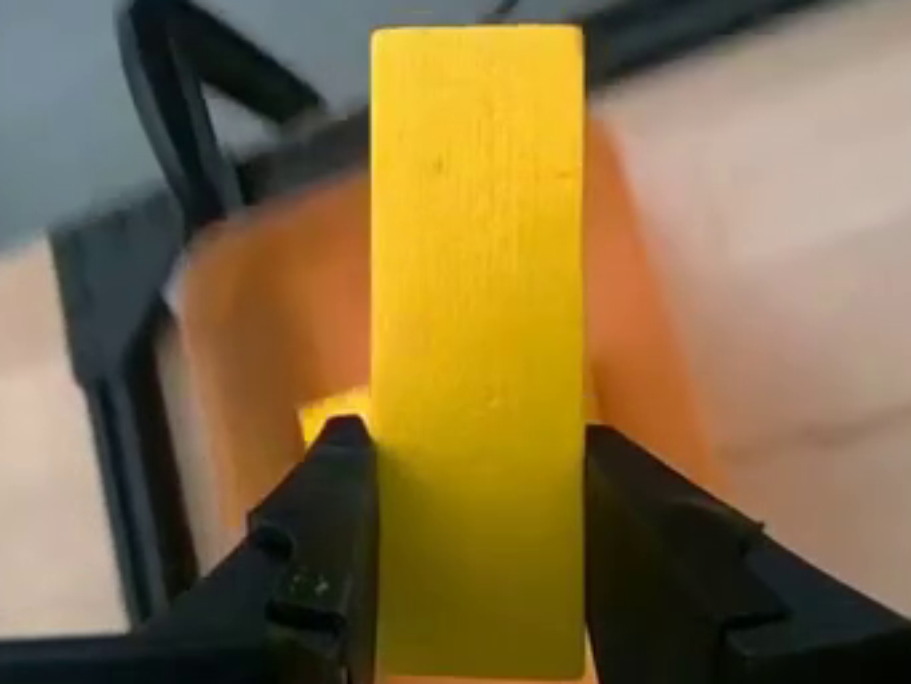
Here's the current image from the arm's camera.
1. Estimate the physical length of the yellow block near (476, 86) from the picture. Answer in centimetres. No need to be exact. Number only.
7
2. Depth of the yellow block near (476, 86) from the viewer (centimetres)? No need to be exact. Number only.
9
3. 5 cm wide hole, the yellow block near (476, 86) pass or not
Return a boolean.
true
